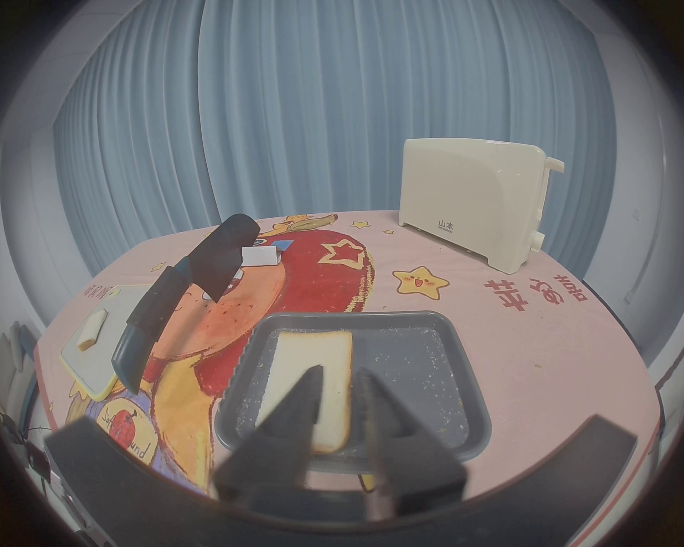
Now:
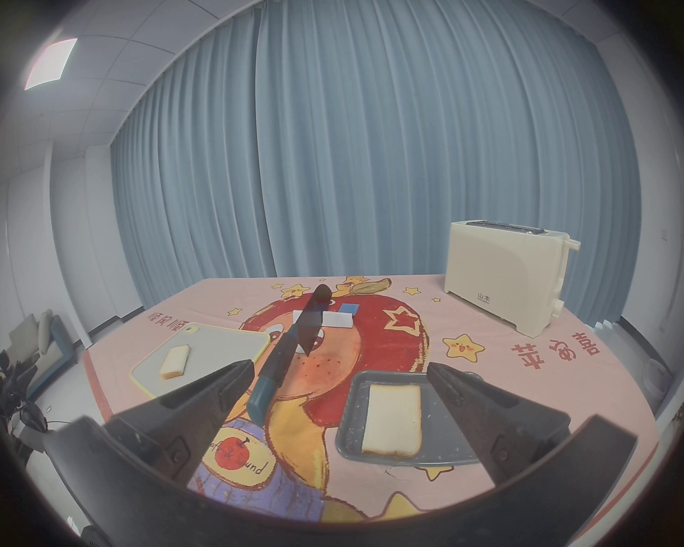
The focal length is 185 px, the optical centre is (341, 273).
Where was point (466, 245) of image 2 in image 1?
[423, 163]
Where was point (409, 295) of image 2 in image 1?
[356, 228]
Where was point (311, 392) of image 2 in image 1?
[207, 348]
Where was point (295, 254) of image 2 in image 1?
[242, 205]
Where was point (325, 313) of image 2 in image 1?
[245, 249]
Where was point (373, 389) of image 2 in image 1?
[283, 339]
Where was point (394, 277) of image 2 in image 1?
[342, 213]
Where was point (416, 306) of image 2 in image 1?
[362, 238]
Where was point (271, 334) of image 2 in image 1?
hidden
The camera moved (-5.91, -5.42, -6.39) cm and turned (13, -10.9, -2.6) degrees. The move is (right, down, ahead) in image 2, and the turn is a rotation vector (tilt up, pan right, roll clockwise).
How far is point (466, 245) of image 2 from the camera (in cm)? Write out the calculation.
In image 1: (423, 163)
Lens distortion: too large to triangulate
Estimated depth ≈ 31.3 cm
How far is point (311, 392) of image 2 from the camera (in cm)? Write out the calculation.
In image 1: (207, 348)
Lens distortion: too large to triangulate
Estimated depth ≈ 20.2 cm
